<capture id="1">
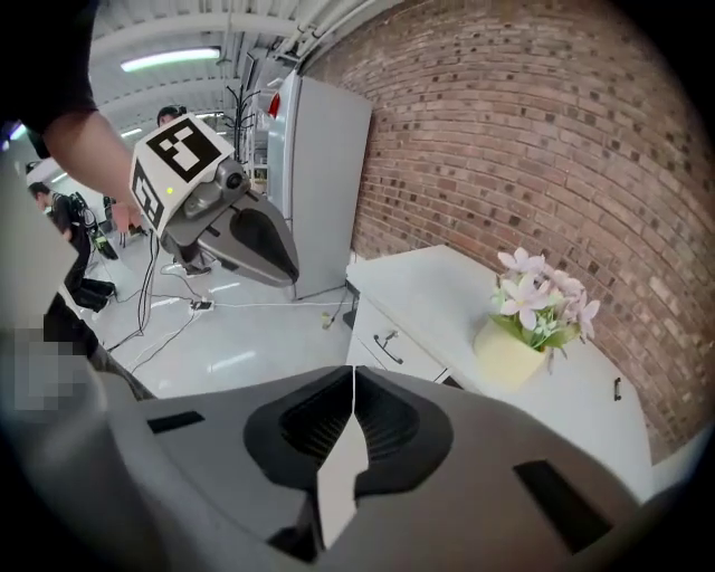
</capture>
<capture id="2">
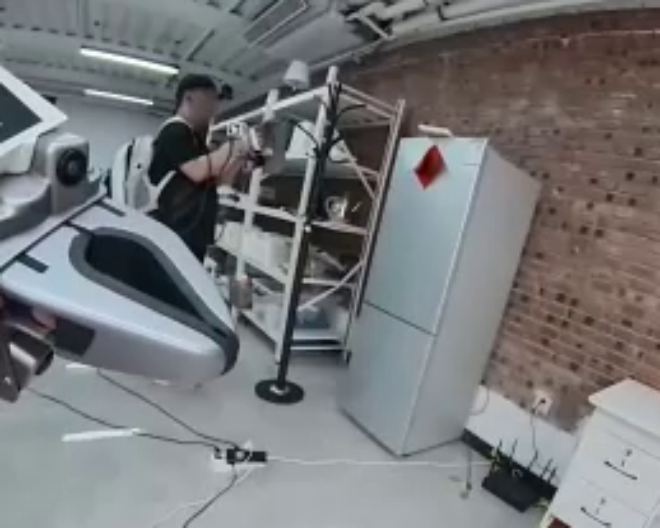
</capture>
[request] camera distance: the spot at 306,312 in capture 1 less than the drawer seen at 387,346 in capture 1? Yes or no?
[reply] no
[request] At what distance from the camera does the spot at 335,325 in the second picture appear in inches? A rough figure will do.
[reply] 122
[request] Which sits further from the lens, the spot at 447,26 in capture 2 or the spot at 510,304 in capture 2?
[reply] spot at 447,26 in capture 2
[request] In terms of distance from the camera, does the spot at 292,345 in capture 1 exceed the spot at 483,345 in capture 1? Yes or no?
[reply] yes
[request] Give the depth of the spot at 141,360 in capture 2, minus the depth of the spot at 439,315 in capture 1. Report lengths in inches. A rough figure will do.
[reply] -8
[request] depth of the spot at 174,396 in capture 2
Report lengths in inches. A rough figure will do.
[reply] 80
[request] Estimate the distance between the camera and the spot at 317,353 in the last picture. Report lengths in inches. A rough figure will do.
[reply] 123
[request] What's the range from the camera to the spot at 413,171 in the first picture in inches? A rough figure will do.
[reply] 34
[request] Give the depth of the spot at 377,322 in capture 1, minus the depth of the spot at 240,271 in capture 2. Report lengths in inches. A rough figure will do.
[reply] -118
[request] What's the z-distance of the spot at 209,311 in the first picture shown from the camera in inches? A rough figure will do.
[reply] 44
